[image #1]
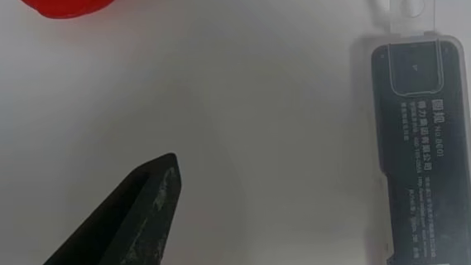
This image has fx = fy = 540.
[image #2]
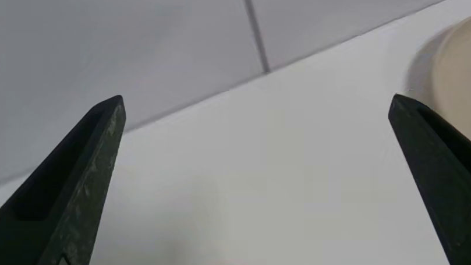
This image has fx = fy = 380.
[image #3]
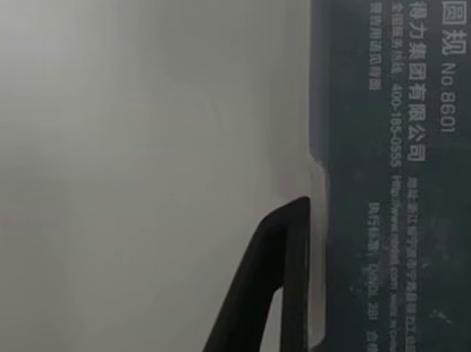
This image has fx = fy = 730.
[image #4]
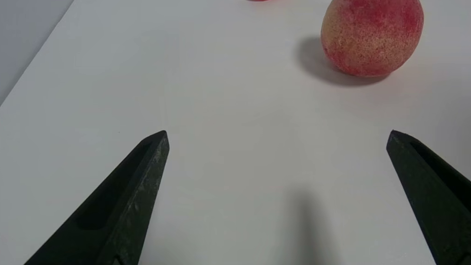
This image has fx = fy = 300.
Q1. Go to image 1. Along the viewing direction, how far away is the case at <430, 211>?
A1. 18.5 centimeters

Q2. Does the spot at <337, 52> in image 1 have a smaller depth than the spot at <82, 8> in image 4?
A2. Yes

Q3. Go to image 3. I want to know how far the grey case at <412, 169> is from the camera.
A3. 11.8 centimeters

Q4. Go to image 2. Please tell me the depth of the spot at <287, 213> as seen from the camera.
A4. 39.6 centimeters

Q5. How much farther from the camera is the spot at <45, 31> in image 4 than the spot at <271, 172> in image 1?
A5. 16.6 centimeters

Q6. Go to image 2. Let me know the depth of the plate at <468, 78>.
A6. 40.5 centimeters

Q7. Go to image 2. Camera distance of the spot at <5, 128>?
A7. 41.1 centimeters

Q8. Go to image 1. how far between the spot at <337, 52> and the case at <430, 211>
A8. 7.5 centimeters

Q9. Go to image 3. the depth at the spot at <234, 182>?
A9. 14.0 centimeters

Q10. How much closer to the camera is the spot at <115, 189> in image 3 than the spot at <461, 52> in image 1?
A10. 4.9 centimeters

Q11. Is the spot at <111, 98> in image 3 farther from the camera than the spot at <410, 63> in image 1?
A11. No

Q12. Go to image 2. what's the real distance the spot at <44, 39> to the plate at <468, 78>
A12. 43.1 centimeters

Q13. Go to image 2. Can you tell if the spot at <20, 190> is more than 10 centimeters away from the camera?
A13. No

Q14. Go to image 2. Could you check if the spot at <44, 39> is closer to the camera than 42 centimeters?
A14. Yes

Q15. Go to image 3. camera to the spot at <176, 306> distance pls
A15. 14.2 centimeters

